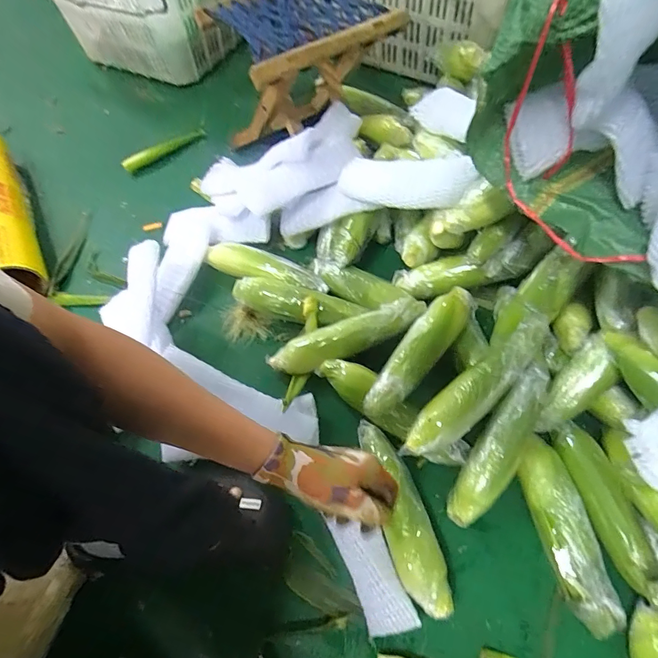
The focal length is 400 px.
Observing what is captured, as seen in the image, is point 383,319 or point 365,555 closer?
point 365,555

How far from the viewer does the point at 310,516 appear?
0.510 metres

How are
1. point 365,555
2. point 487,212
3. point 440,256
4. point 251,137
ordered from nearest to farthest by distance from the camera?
point 365,555 → point 487,212 → point 440,256 → point 251,137

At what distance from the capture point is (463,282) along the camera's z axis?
0.607 metres

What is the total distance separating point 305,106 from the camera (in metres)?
0.912

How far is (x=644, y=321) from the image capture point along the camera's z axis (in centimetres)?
39.3

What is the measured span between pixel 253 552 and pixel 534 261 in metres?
0.518

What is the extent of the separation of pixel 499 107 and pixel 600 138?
0.318 ft

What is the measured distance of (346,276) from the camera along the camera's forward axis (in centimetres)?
66.6

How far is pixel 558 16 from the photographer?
31.3cm

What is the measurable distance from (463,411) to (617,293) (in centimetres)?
22.1

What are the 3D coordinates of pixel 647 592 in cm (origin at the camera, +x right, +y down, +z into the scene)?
(34.9, 28.9, 39.7)

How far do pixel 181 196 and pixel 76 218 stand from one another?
20.2 cm

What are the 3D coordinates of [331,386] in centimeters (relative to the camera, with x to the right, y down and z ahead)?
(0.5, 8.4, 57.8)

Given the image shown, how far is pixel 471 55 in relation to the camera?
71.4 centimetres

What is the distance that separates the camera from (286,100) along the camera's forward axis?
0.757 meters

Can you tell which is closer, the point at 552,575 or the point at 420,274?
the point at 552,575

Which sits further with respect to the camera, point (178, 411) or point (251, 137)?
point (251, 137)

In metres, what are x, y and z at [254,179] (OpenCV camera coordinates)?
(-0.121, -0.243, 0.704)

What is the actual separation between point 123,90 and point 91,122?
0.354 feet

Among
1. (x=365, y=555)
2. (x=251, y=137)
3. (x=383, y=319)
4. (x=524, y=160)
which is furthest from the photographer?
(x=251, y=137)

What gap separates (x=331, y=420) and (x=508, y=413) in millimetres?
247

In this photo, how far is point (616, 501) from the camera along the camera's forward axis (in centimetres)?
44.7
